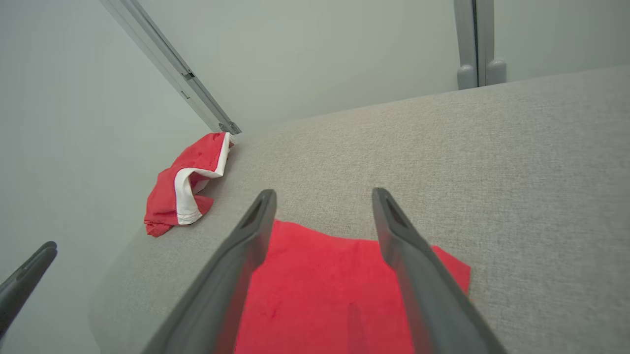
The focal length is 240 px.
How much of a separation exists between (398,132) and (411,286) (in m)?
0.284

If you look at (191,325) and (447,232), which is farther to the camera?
(447,232)

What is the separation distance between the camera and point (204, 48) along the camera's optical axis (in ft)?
2.955

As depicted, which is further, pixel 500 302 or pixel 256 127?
pixel 256 127

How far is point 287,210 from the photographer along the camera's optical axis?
314mm

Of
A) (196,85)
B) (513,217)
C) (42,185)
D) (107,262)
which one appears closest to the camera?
(513,217)

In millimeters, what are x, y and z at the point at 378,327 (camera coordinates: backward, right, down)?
(-170, 45, 107)

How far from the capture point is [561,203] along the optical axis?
0.583 ft

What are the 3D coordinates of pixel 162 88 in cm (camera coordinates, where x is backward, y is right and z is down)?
(-89.6, -56.8, -33.1)

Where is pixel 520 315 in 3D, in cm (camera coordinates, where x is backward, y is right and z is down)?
(-14.8, 13.0, 8.8)

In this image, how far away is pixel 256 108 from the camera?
104.3 cm

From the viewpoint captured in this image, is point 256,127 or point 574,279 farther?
point 256,127

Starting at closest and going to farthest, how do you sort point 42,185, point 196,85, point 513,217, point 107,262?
1. point 513,217
2. point 42,185
3. point 107,262
4. point 196,85

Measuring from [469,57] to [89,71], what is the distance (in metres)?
1.085

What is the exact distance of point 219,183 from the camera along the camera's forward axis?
46.0cm

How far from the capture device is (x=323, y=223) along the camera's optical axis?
10.63 inches

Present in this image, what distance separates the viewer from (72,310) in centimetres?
67.1

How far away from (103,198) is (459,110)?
964mm

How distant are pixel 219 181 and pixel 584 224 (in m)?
0.482

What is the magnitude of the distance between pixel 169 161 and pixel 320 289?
0.899 m

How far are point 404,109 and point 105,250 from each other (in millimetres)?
936

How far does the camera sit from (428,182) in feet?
0.803

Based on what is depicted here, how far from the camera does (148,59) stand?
33.73 inches
